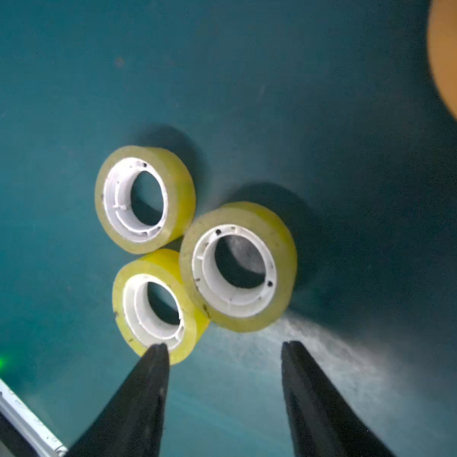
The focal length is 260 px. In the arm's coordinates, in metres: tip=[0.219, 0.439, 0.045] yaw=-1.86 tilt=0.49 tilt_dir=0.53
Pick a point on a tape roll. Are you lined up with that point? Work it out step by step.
Tape roll: pixel (243, 310)
Going straight down, the gripper lands at: (242, 325)
Offset right in the image ≈ 0.006 m
Offset up in the image ≈ 0.016 m
Image right, in the arm's axes = (cos(yaw), sin(yaw)) = (cos(-1.86), sin(-1.86)) = (-0.285, -0.958)
Image up, in the arm's axes = (-sin(yaw), cos(yaw)) = (0.958, -0.285)
Move = offset right × image right + offset up × image up = 0.006 × (-0.285, -0.958) + 0.016 × (0.958, -0.285) = (0.014, -0.010) m
Goal = tip + move = (0.219, 0.439) + (0.014, -0.010) = (0.233, 0.429) m
Distance to move = √(0.014² + (-0.010)²) = 0.017 m
Lined up (within 0.02 m)? 0.017 < 0.02, so yes
